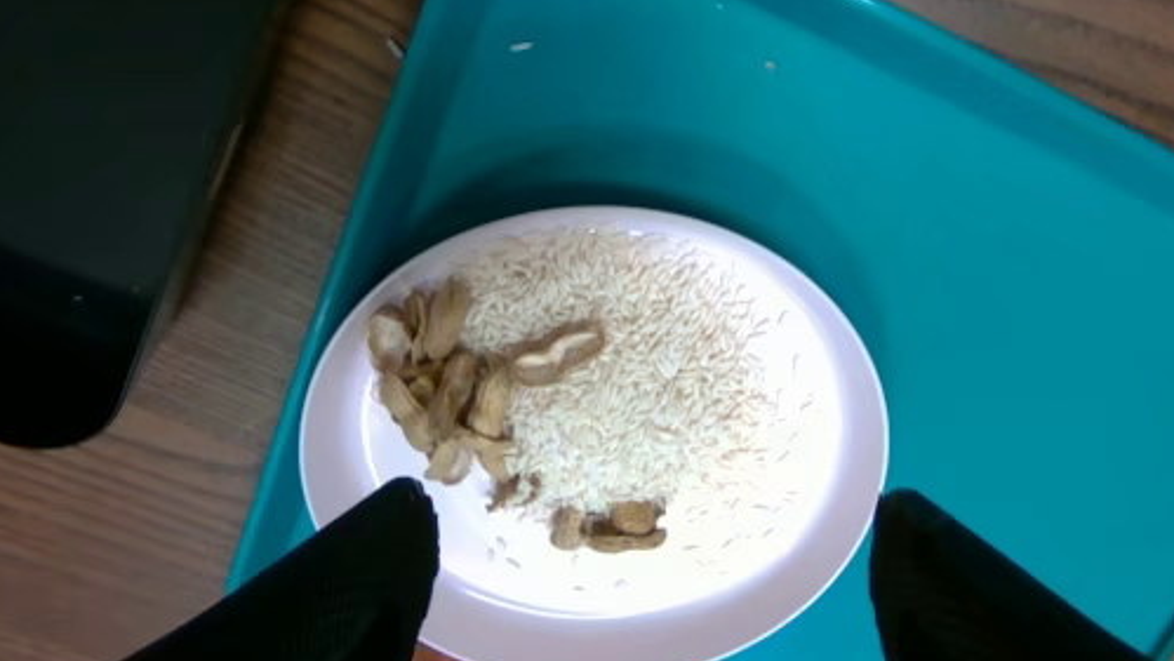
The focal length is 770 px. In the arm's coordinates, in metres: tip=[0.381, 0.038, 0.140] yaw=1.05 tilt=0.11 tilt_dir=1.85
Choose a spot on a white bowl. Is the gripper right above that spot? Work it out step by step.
White bowl: pixel (537, 608)
Spot straight below the gripper: (615, 188)
Gap right in the image ≈ -0.031 m
Gap up in the image ≈ -0.162 m
Image right, in the arm's axes = (cos(yaw), sin(yaw)) = (cos(1.05), sin(1.05)) = (0.498, 0.867)
Image up, in the arm's axes = (-sin(yaw), cos(yaw)) = (-0.867, 0.498)
Move = gap right * image right + gap up * image up = -0.031 * (0.498, 0.867) + (-0.162) * (-0.867, 0.498) = (0.125, -0.108) m
Target = tip + move = (0.381, 0.038) + (0.125, -0.108) = (0.506, -0.070) m
Length of the move = sqrt(0.125^2 + (-0.108)^2) = 0.165 m
Lined up (within 0.02 m)? 0.165 >= 0.02, so no
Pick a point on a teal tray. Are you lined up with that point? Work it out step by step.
Teal tray: pixel (1121, 328)
Spot straight below the gripper: (615, 188)
Gap right in the image ≈ 0.171 m
Gap up in the image ≈ -0.052 m
Image right, in the arm's axes = (cos(yaw), sin(yaw)) = (cos(1.05), sin(1.05)) = (0.498, 0.867)
Image up, in the arm's axes = (-sin(yaw), cos(yaw)) = (-0.867, 0.498)
Move = gap right * image right + gap up * image up = 0.171 * (0.498, 0.867) + (-0.052) * (-0.867, 0.498) = (0.130, 0.122) m
Target = tip + move = (0.381, 0.038) + (0.130, 0.122) = (0.511, 0.160) m
Length of the move = sqrt(0.130^2 + 0.122^2) = 0.178 m
Lined up (within 0.02 m)? 0.178 >= 0.02, so no
